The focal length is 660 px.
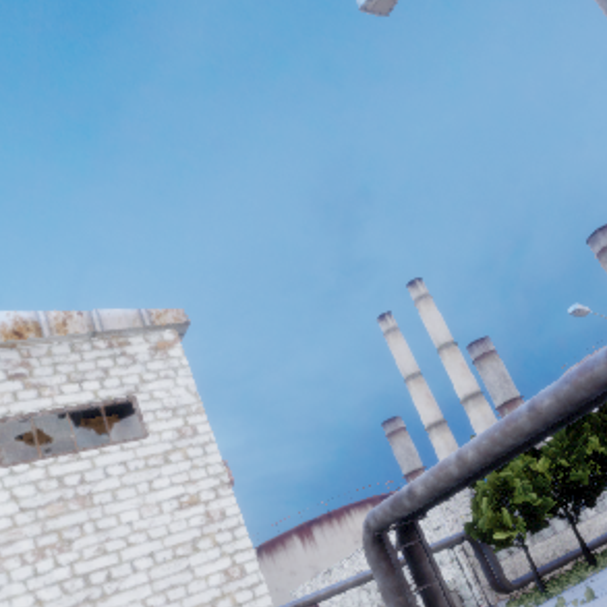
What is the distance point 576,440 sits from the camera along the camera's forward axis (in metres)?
41.8

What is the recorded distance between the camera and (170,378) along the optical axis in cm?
1568

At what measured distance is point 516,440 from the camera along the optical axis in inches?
446

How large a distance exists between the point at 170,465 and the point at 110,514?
162cm

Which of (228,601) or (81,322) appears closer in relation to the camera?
(228,601)

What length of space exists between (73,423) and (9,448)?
1.64 metres

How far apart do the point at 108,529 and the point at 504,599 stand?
36263 millimetres

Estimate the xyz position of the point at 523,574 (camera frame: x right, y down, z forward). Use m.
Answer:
(15.25, 18.91, 42.90)

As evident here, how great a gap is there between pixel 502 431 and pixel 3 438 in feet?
43.1

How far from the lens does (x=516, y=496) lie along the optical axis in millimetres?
37073

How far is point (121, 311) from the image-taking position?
15.8 meters

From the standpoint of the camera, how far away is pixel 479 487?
38.5 meters

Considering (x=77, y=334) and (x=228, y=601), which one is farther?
(x=77, y=334)

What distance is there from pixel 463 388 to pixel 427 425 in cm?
743

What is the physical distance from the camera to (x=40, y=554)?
1251 centimetres

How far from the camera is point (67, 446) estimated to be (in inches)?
768

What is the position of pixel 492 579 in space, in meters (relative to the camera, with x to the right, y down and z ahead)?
(12.28, 17.99, 40.40)

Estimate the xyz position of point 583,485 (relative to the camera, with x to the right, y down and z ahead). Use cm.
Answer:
(1760, 1156, 3896)

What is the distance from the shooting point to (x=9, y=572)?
1215 cm

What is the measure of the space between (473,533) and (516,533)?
3.34 metres
